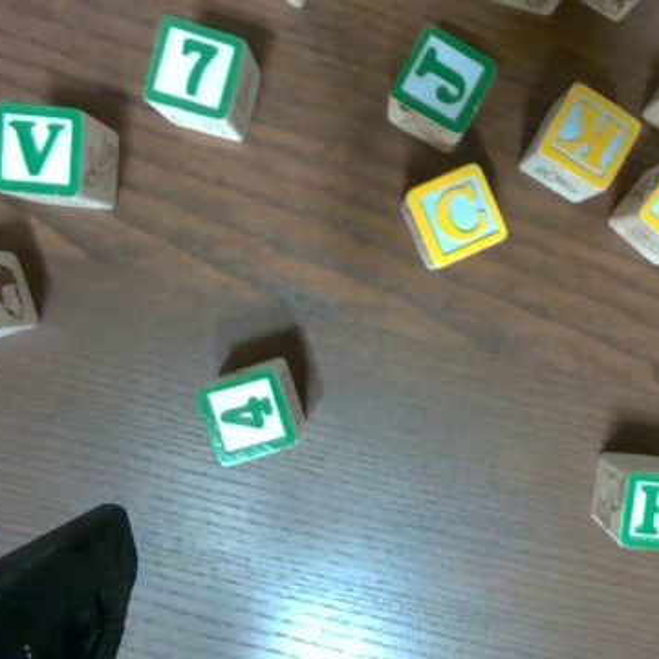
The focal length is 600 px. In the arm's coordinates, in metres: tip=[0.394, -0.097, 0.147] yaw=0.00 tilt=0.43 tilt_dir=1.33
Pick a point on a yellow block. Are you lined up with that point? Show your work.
Yellow block: at (451, 204)
Spot straight below the gripper: (372, 395)
Offset right in the picture ≈ 0.026 m
Offset up in the picture ≈ 0.075 m
Picture right, in the arm's axes = (cos(yaw), sin(yaw)) = (cos(0.00), sin(0.00)) = (1.000, 0.000)
Picture up, in the arm's axes = (-sin(yaw), cos(yaw)) = (0.000, 1.000)
Move = offset right × picture right + offset up × picture up = 0.026 × (1.000, 0.000) + 0.075 × (0.000, 1.000) = (0.026, 0.075) m
New position = tip + move = (0.394, -0.097) + (0.026, 0.075) = (0.420, -0.022) m
Length of the move = √(0.026² + 0.075²) = 0.079 m
Lined up (within 0.02 m)? 0.079 ≥ 0.02, so no
